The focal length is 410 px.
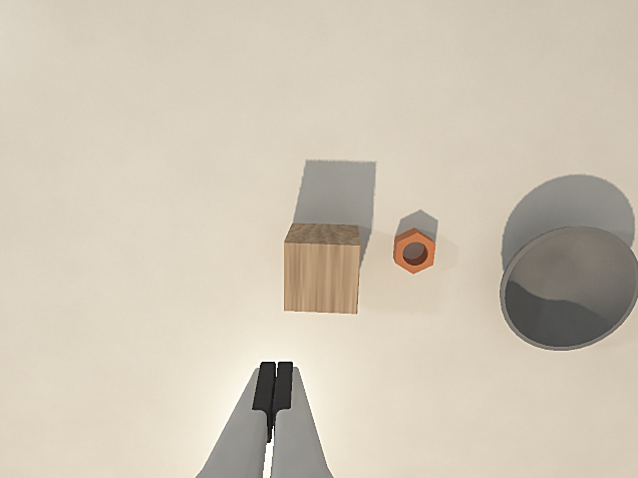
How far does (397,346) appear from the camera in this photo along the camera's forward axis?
31.4 centimetres

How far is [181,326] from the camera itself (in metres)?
0.318

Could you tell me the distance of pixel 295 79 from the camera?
0.264 m

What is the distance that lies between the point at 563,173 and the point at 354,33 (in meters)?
0.163

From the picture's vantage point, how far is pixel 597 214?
0.279 m

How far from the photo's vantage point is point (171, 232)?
29.7 centimetres

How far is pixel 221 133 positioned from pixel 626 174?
0.268 m

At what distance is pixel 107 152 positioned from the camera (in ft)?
0.928

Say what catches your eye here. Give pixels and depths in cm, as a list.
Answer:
- block (322, 268): 25.0 cm
- bowl (570, 288): 29.0 cm
- nut (418, 261): 28.7 cm

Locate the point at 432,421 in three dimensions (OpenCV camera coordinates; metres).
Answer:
(0.091, 0.146, 0.332)

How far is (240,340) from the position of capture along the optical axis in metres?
0.319

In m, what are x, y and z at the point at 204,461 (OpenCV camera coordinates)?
(-0.099, 0.191, 0.354)

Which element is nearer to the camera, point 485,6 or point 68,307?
point 485,6

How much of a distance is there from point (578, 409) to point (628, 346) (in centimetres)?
6.2

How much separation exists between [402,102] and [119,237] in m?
0.219

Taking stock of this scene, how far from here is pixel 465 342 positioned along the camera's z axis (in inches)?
12.22

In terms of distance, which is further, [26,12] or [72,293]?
[72,293]

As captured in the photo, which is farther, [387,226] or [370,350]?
[370,350]
